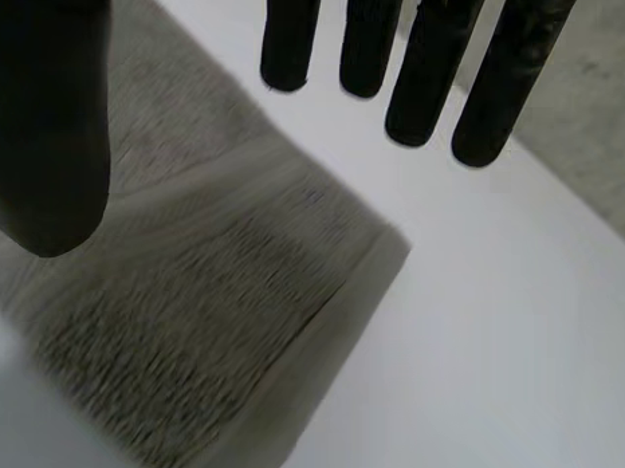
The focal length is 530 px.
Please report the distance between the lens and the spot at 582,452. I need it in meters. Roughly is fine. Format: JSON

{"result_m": 0.31}

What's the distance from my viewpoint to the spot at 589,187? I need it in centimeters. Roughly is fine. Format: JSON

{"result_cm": 61}

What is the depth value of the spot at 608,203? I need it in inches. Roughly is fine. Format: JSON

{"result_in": 24}

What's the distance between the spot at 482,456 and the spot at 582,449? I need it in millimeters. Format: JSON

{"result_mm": 95}

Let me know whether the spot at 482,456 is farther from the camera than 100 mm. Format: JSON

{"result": true}

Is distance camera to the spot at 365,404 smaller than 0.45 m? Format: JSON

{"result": true}

